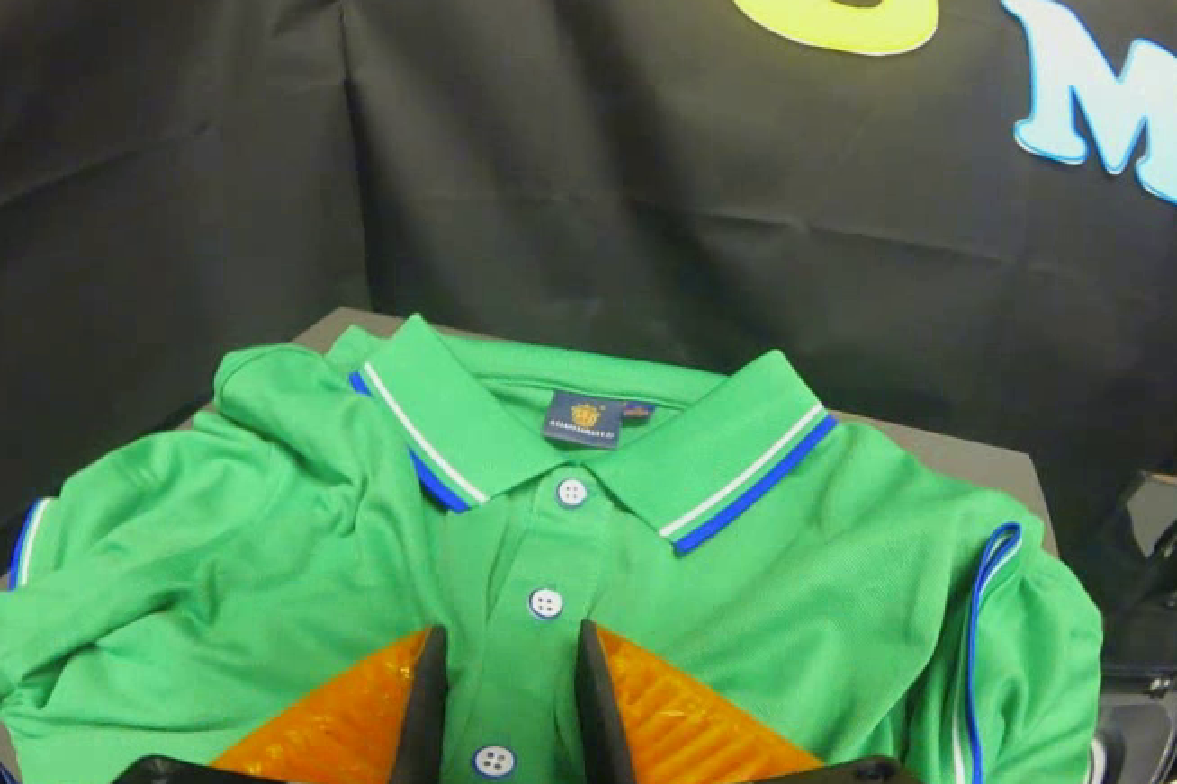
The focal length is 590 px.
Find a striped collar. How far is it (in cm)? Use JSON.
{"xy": [731, 434], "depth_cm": 20.2}
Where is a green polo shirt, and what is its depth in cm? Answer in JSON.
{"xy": [362, 509], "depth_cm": 18.3}
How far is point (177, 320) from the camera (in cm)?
58.0
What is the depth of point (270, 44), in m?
0.511
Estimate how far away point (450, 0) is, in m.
0.557
